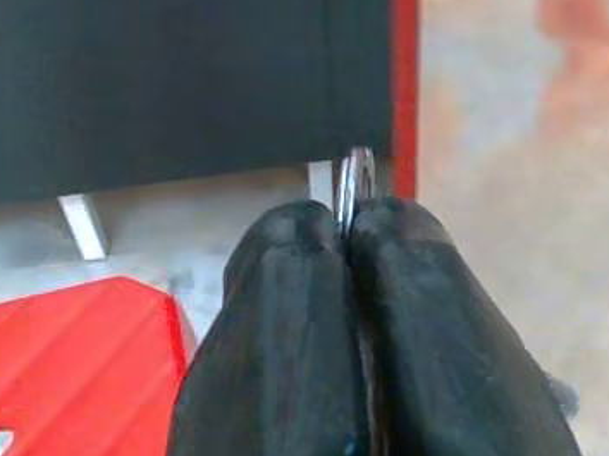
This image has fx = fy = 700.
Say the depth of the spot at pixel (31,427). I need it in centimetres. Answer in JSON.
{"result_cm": 43.1}
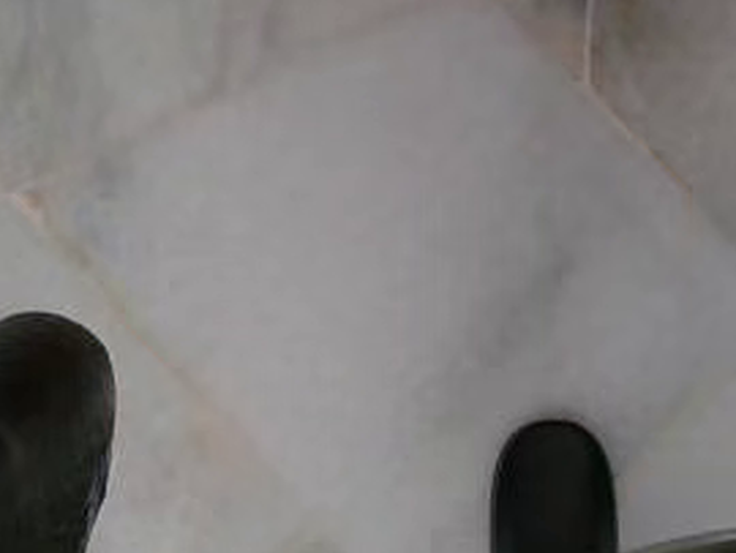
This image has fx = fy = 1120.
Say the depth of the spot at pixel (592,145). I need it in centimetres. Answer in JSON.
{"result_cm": 63.8}
